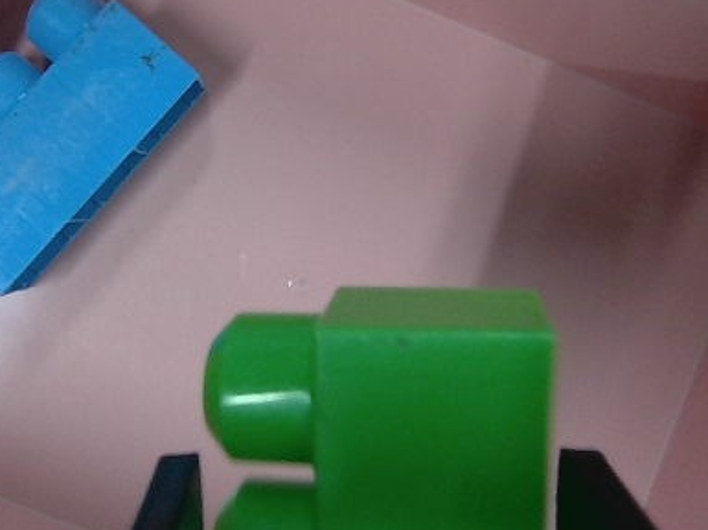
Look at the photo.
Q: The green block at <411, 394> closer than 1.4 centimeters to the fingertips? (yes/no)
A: No
